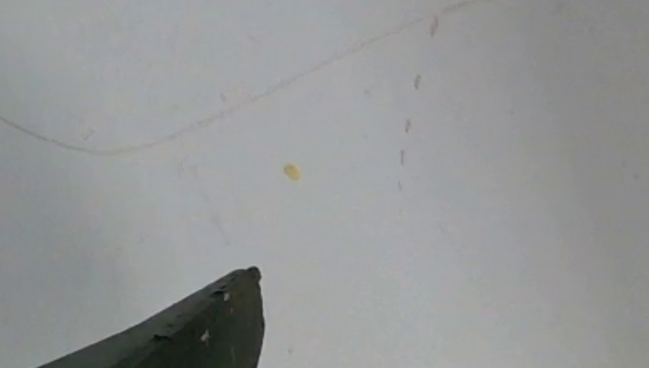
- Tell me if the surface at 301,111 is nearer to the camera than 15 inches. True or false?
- true
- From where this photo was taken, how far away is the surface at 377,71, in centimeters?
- 24.5 centimeters
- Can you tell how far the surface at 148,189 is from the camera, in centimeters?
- 24.5 centimeters
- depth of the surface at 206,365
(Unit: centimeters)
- 12.3 centimeters
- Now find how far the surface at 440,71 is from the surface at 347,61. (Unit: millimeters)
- 32 millimeters
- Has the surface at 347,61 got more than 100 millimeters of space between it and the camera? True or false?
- true
